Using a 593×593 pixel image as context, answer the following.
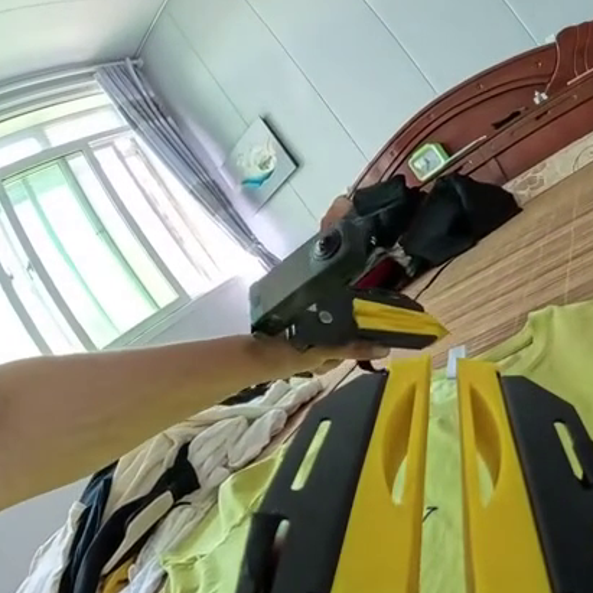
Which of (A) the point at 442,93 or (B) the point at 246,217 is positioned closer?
(A) the point at 442,93

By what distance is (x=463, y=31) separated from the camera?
1797 mm

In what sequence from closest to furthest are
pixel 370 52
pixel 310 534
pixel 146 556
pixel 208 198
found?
pixel 310 534
pixel 146 556
pixel 370 52
pixel 208 198

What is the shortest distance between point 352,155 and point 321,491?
8.567ft

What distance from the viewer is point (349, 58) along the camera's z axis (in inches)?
88.75

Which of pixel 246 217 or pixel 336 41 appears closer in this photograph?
pixel 336 41

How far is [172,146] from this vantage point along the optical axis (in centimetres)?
312.1

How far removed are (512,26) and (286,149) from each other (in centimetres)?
160.3

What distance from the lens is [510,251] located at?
848 mm

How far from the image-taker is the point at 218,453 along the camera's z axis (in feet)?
2.76

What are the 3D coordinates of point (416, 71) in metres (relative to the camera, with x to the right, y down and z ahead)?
(0.562, -1.280, 2.048)

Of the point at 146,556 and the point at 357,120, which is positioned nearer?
the point at 146,556

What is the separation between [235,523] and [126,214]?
108.64 inches

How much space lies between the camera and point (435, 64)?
196.8cm

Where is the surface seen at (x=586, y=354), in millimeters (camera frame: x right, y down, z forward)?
(212, 36, 240)

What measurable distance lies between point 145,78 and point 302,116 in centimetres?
173.3

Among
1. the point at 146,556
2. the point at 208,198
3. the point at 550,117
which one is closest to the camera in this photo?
the point at 146,556

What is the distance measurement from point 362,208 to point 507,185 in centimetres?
67.3

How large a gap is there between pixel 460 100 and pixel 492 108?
196mm

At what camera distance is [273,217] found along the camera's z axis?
3.07 m

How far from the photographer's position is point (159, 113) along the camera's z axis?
10.414 ft

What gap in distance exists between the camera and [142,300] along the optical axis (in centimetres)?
264.0

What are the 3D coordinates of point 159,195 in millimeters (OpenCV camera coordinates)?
(-1071, -775, 3108)
